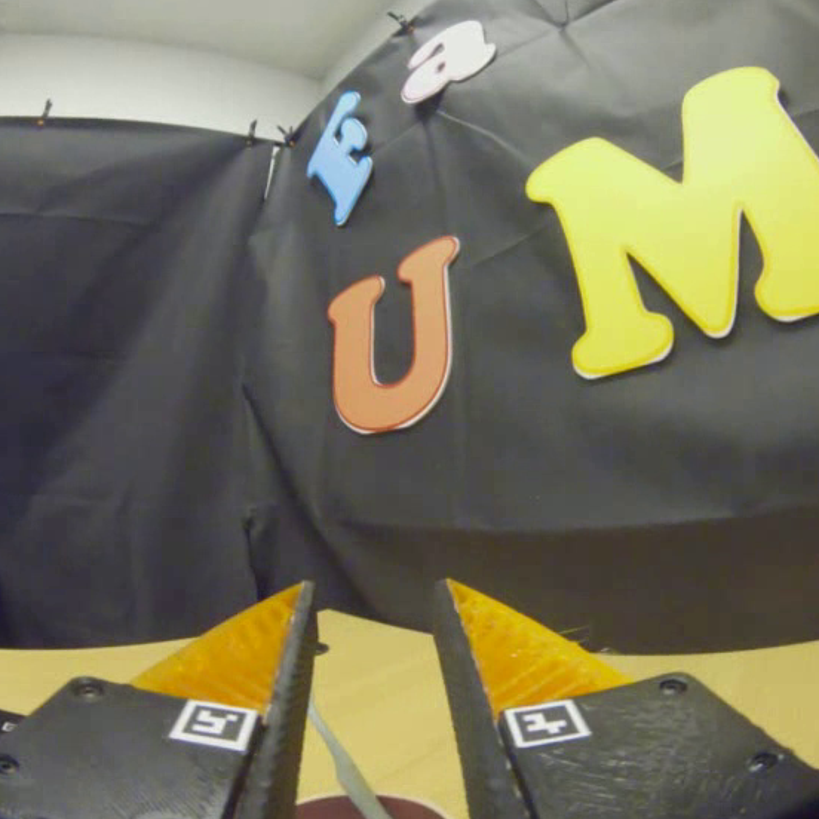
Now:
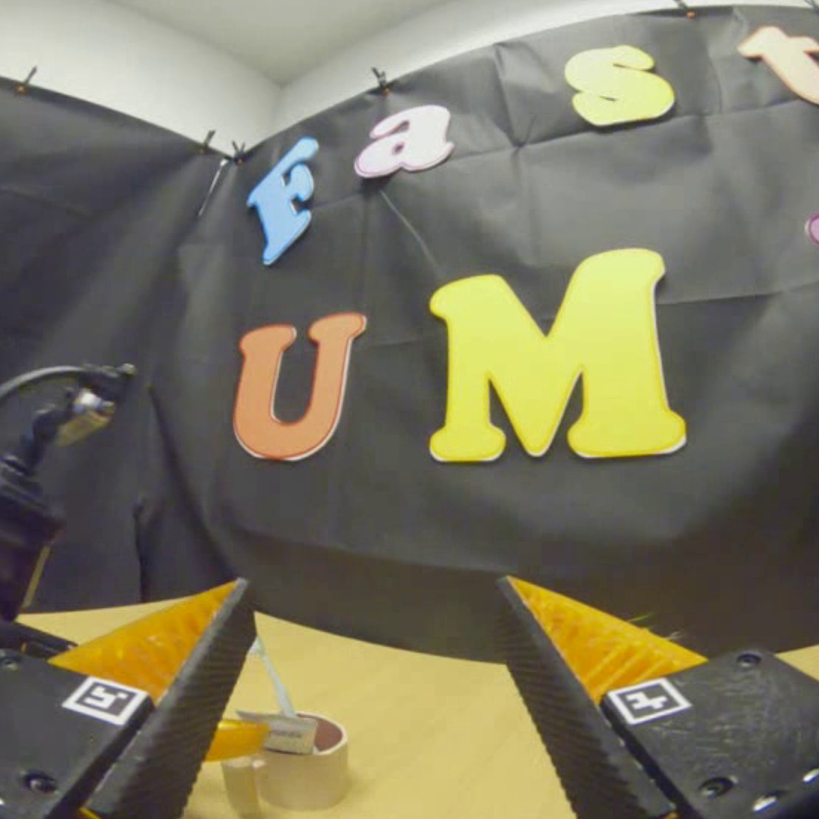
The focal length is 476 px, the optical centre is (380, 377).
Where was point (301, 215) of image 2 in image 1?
[362, 164]
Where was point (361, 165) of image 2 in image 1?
[408, 93]
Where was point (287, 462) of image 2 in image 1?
[399, 430]
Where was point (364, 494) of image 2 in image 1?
[502, 448]
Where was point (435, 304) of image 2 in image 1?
[534, 190]
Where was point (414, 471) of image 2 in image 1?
[557, 402]
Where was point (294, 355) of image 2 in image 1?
[387, 305]
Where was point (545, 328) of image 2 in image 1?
[674, 174]
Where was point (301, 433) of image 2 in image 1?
[410, 392]
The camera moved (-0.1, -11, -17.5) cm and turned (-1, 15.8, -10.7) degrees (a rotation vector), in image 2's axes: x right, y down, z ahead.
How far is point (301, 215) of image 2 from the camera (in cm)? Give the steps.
In image 1: (362, 164)
Lens distortion: too large to triangulate
Depth by eye: about 102.3 cm
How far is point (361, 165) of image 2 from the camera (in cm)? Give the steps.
In image 1: (408, 93)
Lens distortion: too large to triangulate
Depth by eye: about 94.9 cm
